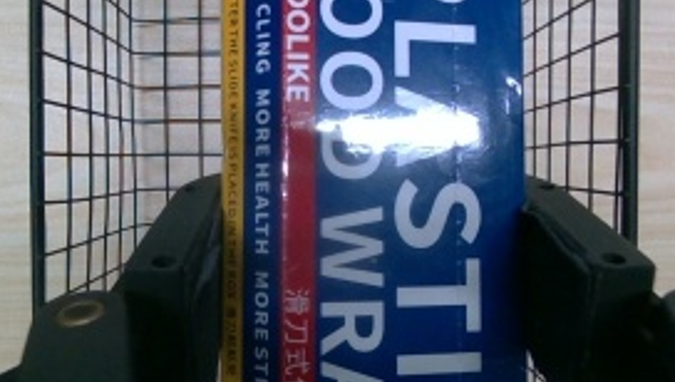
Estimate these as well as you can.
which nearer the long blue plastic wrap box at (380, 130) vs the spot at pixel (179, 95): long blue plastic wrap box at (380, 130)
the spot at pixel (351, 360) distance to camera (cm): 8.0
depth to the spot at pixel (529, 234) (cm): 8.4
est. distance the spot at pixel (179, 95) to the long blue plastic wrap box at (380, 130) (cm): 14.1
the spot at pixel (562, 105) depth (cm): 21.5
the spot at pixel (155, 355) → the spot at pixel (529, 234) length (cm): 5.7
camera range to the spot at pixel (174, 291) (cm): 6.7
